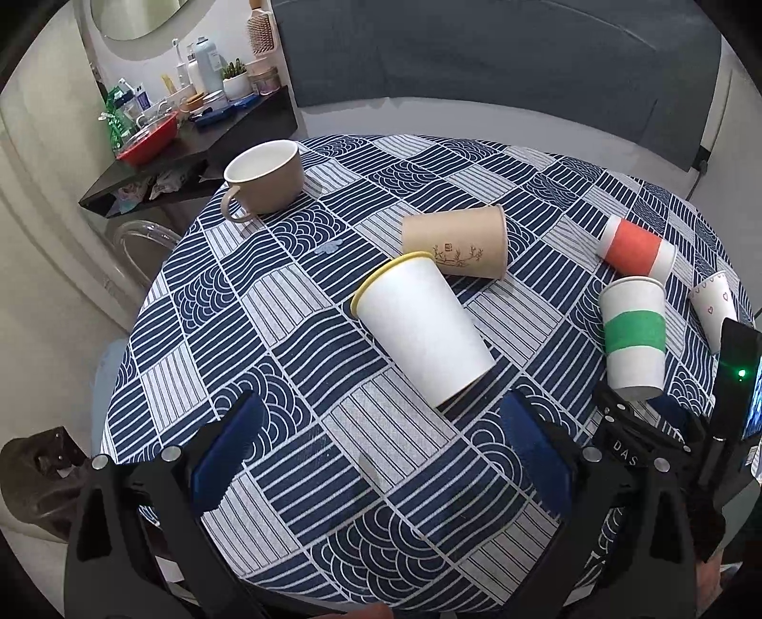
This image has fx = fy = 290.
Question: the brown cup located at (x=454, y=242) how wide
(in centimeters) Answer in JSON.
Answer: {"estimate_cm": 5.5}

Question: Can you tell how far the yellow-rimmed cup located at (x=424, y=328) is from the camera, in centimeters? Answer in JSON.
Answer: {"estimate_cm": 17.8}

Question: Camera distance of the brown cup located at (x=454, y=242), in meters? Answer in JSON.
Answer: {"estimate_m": 0.223}

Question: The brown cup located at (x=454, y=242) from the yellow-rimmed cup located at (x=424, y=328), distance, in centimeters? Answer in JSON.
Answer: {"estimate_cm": 8.6}

